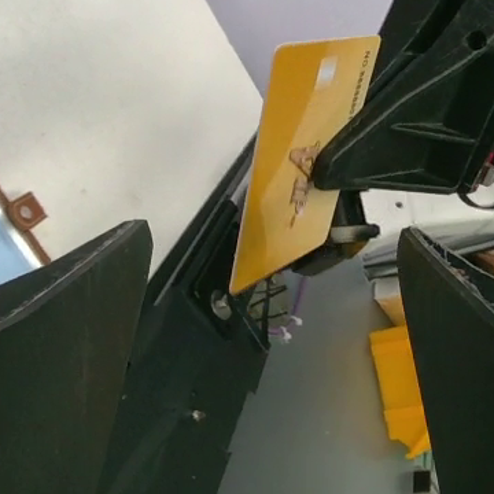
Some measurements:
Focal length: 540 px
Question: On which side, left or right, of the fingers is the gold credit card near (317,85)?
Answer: right

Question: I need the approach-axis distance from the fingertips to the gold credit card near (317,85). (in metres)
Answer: 0.042 metres

